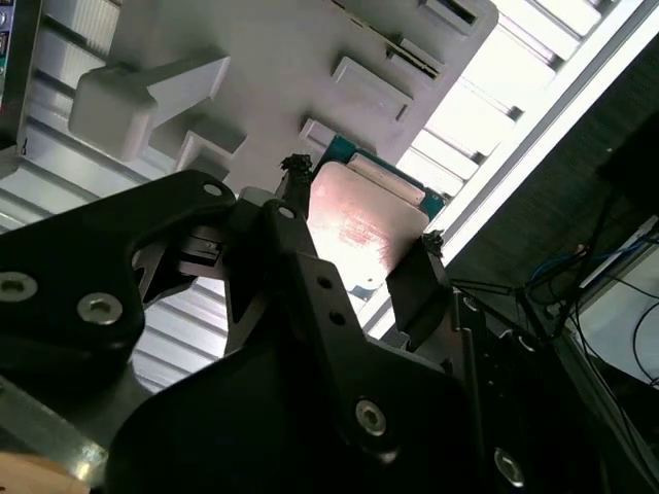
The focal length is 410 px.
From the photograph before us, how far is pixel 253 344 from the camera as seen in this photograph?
0.077 m

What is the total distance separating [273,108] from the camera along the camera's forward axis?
297 millimetres

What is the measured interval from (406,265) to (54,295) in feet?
0.366

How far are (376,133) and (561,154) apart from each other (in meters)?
1.056

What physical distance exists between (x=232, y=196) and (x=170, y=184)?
16mm

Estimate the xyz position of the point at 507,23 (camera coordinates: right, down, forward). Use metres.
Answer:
(0.118, -0.146, 0.266)

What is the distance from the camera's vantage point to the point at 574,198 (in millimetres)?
1198

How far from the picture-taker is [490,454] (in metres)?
0.066

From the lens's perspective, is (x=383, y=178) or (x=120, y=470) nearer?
(x=120, y=470)

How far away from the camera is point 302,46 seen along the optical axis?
0.902ft

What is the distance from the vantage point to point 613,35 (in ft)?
0.874

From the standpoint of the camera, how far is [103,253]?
0.073 m

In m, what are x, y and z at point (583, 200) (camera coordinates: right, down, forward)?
(0.757, -0.133, 1.199)

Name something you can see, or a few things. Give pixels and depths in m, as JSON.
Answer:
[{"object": "cpu", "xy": [360, 220], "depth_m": 0.145}]

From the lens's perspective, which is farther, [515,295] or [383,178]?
[515,295]

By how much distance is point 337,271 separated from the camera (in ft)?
0.305

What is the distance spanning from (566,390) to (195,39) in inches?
11.48

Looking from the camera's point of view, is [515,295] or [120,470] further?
[515,295]
